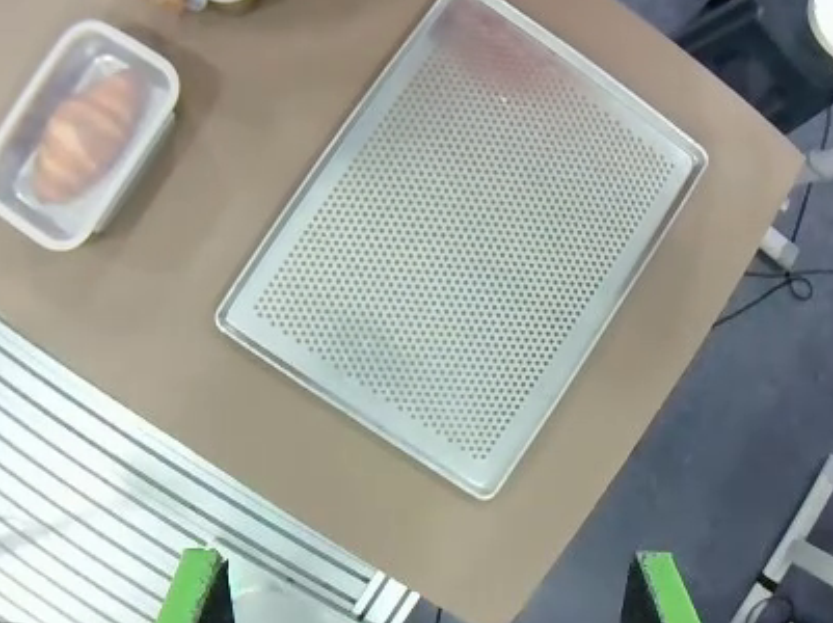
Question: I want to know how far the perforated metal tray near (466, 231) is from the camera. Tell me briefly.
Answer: In camera coordinates, the perforated metal tray near (466, 231) has a depth of 68.6 cm.

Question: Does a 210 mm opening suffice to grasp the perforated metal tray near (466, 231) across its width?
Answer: No.

